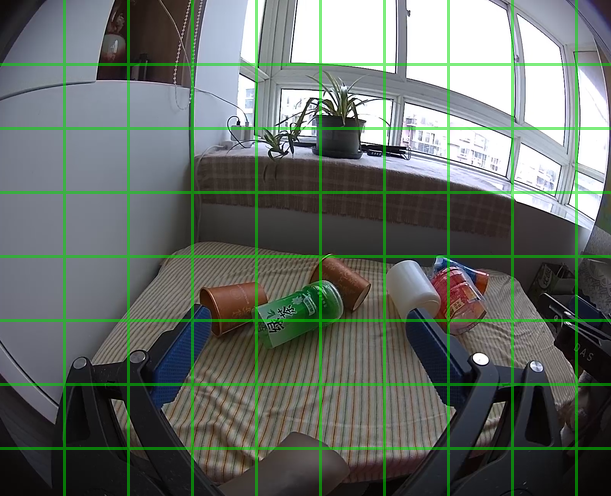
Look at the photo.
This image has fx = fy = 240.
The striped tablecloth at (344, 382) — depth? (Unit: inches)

About 10.1 inches

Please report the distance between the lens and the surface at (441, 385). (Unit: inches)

About 2.7 inches

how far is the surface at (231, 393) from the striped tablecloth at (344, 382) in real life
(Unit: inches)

About 5.4 inches

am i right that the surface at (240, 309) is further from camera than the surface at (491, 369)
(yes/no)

Yes

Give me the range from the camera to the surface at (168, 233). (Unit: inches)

About 20.3 inches

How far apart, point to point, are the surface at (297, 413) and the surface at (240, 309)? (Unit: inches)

About 6.0 inches

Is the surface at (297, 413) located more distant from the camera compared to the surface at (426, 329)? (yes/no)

Yes

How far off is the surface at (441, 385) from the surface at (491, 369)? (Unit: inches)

About 0.8 inches

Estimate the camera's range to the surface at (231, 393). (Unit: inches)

About 9.0 inches

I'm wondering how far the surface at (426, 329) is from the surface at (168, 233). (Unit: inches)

About 23.0 inches

